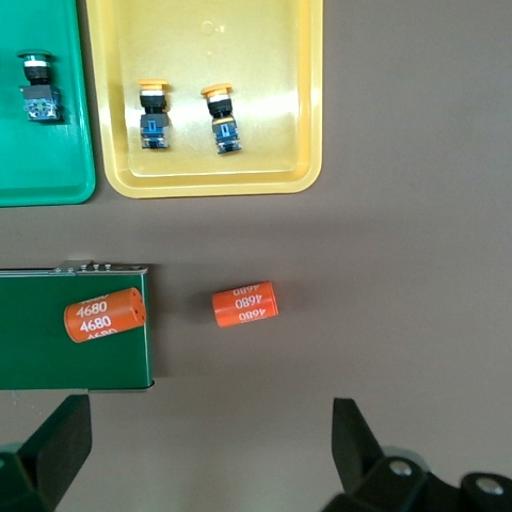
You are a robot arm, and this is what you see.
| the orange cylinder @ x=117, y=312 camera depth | 48 cm. |
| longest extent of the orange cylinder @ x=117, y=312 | 9 cm. |
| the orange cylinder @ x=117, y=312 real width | 4 cm. |
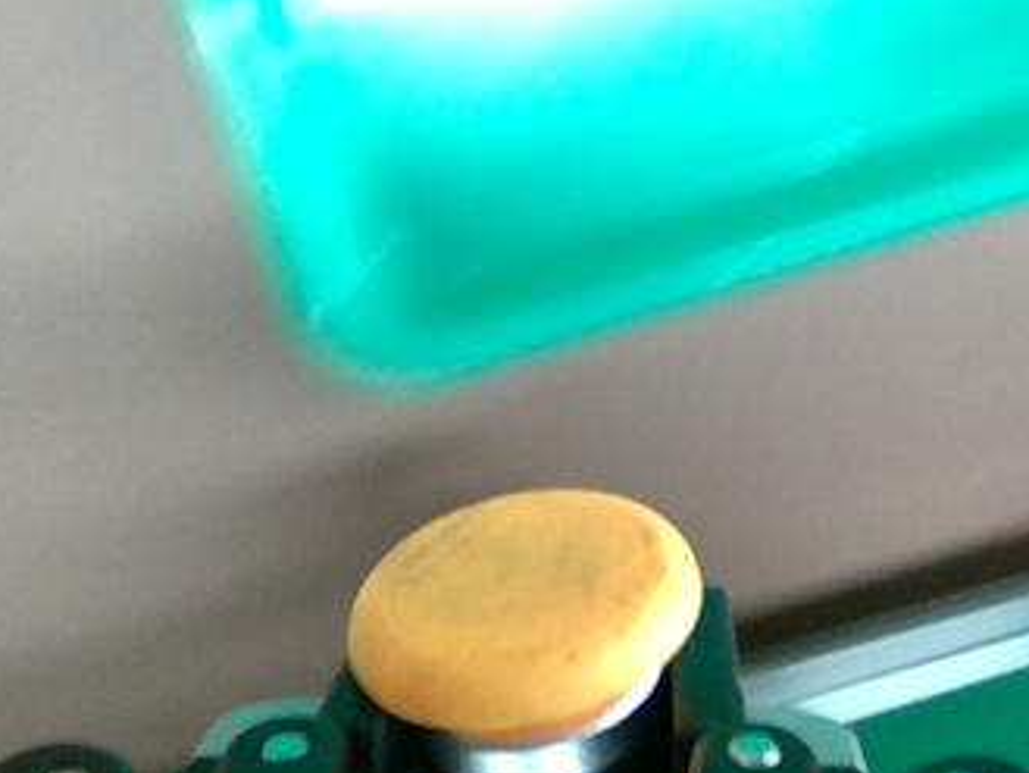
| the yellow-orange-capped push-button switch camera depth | 13 cm. |
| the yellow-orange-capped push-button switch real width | 4 cm. |
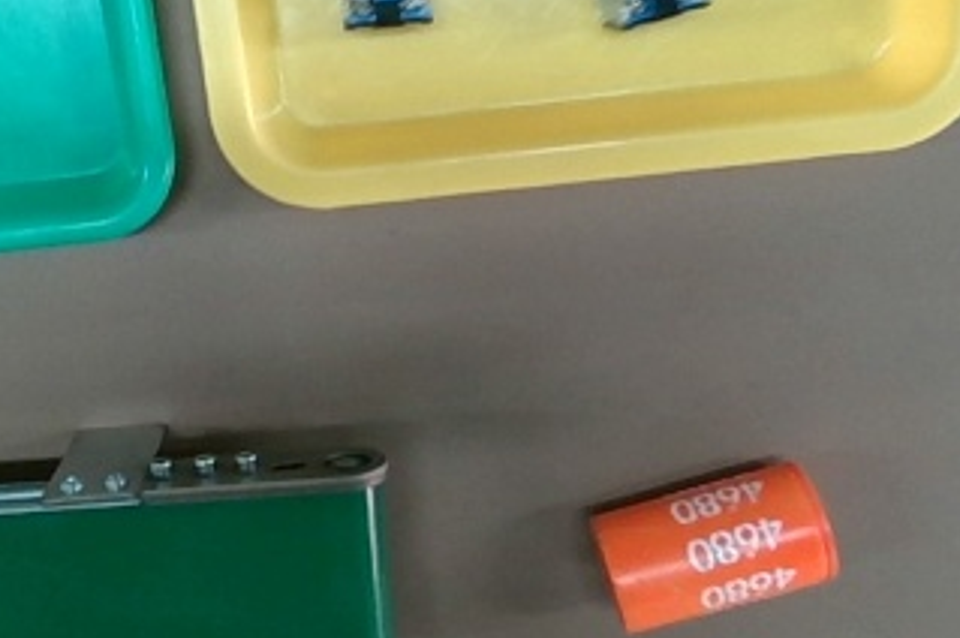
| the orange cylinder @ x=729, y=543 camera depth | 42 cm. |
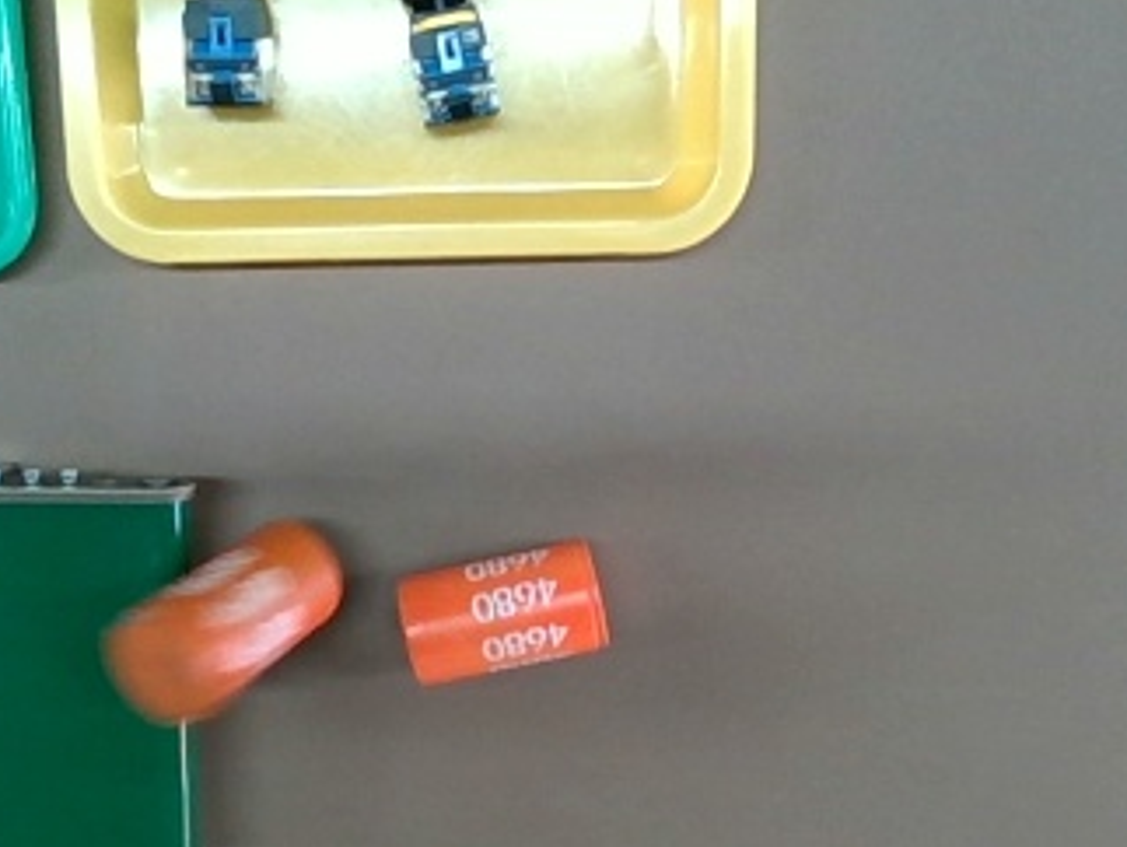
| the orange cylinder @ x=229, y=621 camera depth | 50 cm. |
